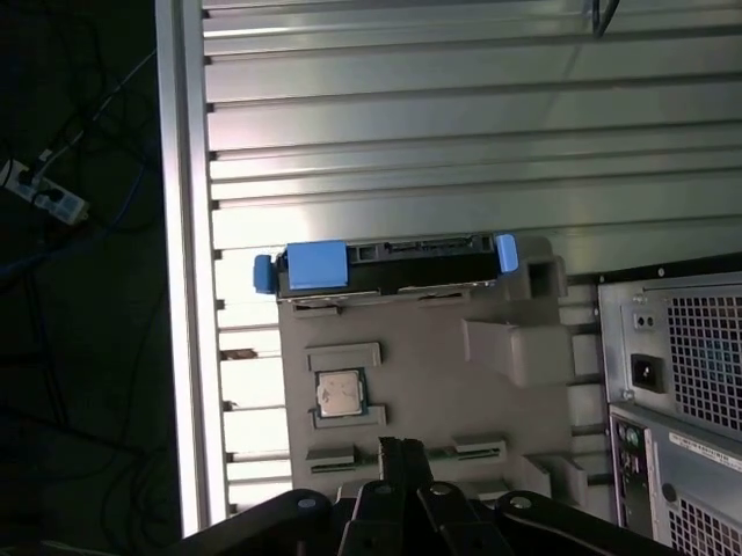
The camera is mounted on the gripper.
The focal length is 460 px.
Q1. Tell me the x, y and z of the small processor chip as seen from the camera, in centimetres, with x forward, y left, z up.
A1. (34.2, 2.4, -8.3)

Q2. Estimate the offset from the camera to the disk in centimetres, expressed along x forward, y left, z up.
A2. (20.8, -0.8, 0.9)

